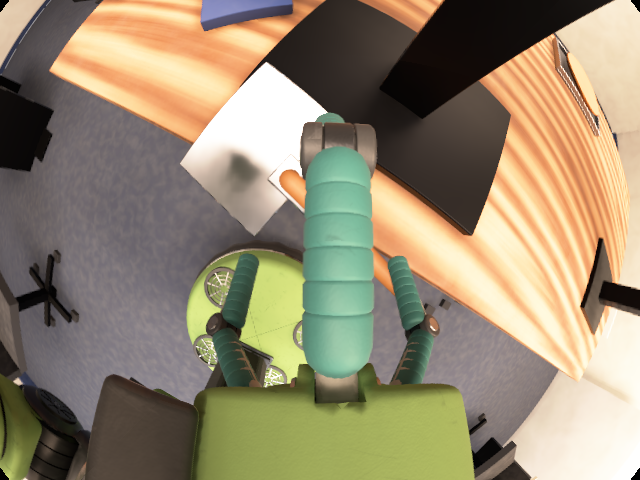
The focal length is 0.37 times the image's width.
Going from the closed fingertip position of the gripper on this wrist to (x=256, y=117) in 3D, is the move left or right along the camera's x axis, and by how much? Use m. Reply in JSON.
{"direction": "left", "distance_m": 0.055}

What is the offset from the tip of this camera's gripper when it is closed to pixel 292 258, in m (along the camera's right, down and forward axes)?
(-0.094, 0.068, 0.648)

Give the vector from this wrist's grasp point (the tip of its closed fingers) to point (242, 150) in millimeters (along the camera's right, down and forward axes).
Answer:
(-67, -68, 49)

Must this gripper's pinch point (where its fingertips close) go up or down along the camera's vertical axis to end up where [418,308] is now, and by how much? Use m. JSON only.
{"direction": "down", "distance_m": 0.044}

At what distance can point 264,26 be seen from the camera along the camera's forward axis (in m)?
0.174

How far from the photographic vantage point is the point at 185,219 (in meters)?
0.876

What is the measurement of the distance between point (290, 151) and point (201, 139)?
0.268 feet

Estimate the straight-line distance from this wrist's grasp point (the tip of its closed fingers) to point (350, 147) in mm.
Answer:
86

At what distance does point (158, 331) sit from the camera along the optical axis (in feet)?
2.943

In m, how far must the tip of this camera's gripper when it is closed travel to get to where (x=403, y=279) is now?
0.055

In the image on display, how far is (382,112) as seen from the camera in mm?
182

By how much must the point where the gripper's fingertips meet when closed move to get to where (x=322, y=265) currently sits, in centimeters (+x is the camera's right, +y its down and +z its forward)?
(-0.3, 1.1, -9.1)

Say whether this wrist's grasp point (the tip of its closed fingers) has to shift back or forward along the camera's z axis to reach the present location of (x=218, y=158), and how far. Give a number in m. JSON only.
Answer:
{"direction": "forward", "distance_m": 0.051}

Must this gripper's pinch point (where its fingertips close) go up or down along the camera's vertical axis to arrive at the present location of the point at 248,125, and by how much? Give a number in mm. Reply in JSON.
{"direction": "up", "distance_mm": 88}

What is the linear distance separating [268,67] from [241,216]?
132 mm

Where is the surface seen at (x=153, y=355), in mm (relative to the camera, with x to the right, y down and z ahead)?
(-854, 593, 901)

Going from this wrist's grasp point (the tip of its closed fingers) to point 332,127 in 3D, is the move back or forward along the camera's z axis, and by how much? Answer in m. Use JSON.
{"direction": "back", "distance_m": 0.085}

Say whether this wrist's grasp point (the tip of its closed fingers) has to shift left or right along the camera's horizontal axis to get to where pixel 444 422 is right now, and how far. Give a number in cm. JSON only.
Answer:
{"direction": "right", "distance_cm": 2.1}

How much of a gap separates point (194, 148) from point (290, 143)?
0.087 meters

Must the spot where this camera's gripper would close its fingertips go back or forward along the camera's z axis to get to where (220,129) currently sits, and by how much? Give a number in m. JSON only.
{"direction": "forward", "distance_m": 0.043}
